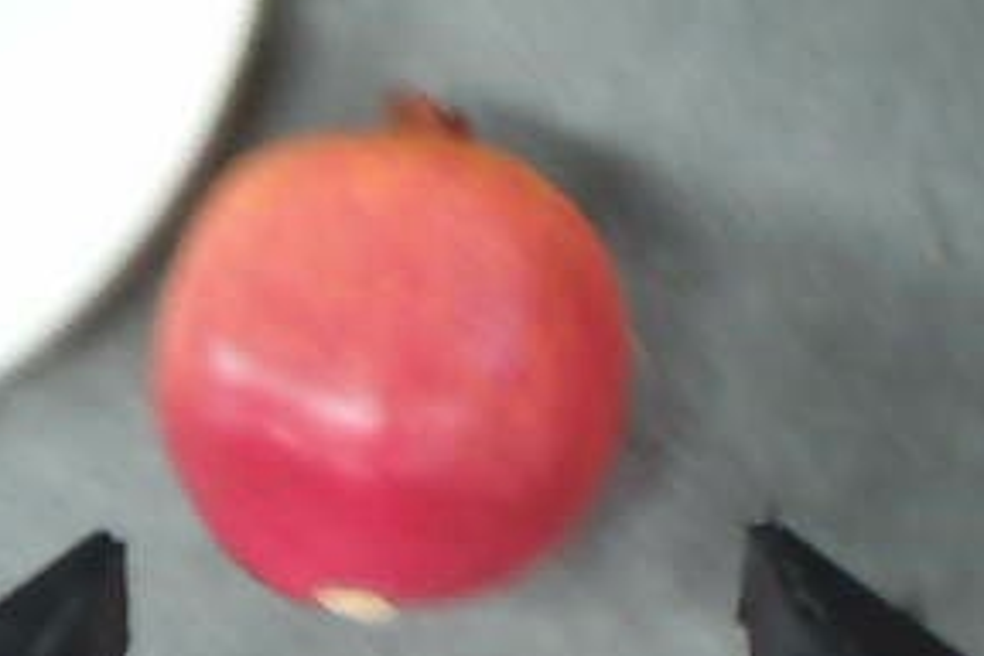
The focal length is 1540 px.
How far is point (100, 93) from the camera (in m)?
0.338
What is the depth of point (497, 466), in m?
0.223
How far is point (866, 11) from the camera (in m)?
0.288
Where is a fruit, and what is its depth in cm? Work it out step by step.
Position in the image: (387, 370)
Edges: (309, 139), (478, 590)
Size in the image = √((478 − 309)² + (590 − 139)²) = 482 px
Actual size ≈ 7.4 cm
Distance = focal length × actual size / size in the image = 1540 × 7.4 / 482 = 23.6 cm
